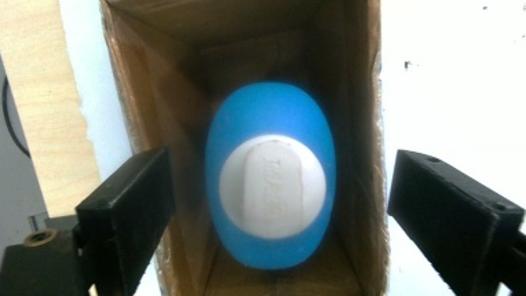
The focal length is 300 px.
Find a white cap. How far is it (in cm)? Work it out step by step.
Location: (273, 186)
Endpoints: (219, 186), (325, 186)
Size in the image = 325 - 219 = 106 px
Actual size ≈ 3.1 cm
Distance = focal length · actual size / size in the image = 300 · 3.1 / 106 = 8.8 cm
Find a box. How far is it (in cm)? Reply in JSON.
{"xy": [285, 35], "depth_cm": 25.0}
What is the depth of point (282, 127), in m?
0.080
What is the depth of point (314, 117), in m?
0.090
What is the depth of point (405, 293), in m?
0.295
